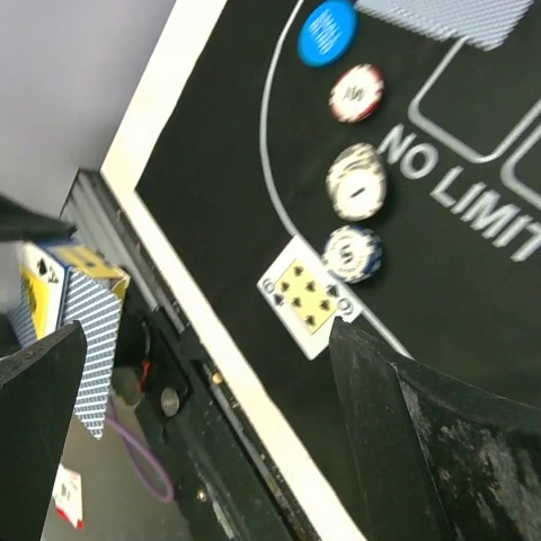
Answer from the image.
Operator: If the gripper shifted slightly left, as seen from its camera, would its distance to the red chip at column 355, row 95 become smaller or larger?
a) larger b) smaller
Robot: a
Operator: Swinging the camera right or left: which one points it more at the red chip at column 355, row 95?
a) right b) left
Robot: a
